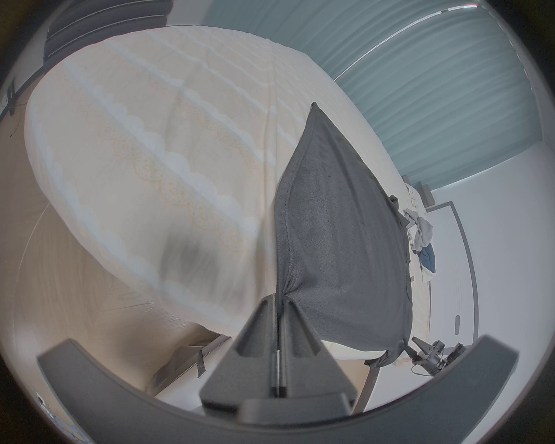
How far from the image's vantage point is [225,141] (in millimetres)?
132

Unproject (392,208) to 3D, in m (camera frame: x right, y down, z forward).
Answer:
(0.372, -0.043, 0.404)

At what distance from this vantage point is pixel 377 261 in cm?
24.2

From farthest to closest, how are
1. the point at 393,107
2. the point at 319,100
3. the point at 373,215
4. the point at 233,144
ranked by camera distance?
the point at 393,107 > the point at 319,100 > the point at 373,215 > the point at 233,144

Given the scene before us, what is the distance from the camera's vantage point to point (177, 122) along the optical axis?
0.105 m

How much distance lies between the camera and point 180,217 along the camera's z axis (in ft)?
0.311

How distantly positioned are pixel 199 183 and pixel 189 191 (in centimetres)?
1.1

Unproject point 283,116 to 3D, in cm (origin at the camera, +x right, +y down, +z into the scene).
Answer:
(1.1, -16.6, 20.6)

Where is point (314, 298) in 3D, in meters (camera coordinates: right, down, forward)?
(0.037, 0.074, 0.133)

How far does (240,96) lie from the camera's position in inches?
6.44

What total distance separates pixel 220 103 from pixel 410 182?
2227 mm

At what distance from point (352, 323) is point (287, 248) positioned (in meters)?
0.147

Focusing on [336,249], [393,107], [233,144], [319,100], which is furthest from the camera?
[393,107]

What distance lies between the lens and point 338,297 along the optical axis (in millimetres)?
153

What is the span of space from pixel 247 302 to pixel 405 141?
1.958 meters

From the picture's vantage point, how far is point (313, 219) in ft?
0.535

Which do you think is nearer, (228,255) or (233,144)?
(228,255)

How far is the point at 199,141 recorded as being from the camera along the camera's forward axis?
0.378ft

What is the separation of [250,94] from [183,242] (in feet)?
0.725

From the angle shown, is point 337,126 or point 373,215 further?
point 337,126

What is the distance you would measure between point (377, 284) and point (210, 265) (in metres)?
0.269

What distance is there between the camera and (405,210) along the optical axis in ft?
2.128

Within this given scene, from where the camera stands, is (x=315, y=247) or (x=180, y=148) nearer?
(x=180, y=148)
